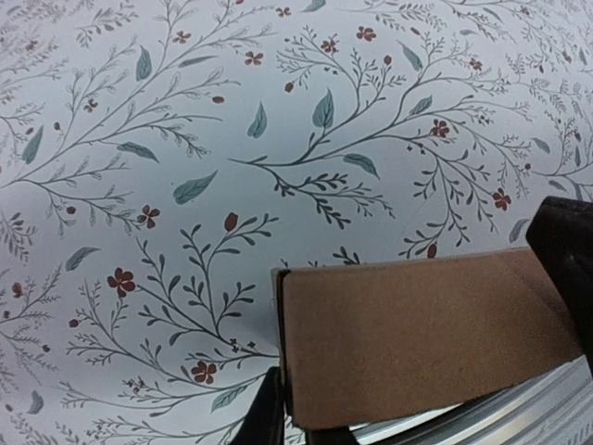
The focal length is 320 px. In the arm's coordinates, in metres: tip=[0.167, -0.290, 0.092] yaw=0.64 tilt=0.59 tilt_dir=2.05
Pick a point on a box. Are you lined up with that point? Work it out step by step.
Box: at (422, 343)
Going straight down, the gripper lands at: (294, 381)
Gap right in the image ≈ 0.033 m
Gap up in the image ≈ 0.016 m
Image right, in the arm's axes = (cos(yaw), sin(yaw)) = (cos(0.64), sin(0.64)) = (0.802, 0.597)
Image up, in the arm's axes = (-sin(yaw), cos(yaw)) = (-0.597, 0.802)
Move = gap right · image right + gap up · image up = 0.033 · (0.802, 0.597) + 0.016 · (-0.597, 0.802) = (0.017, 0.033) m
New position = tip + move = (0.167, -0.290) + (0.017, 0.033) = (0.184, -0.257) m
Length of the move = √(0.017² + 0.033²) = 0.037 m
Lined up (within 0.02 m)? 0.037 ≥ 0.02, so no
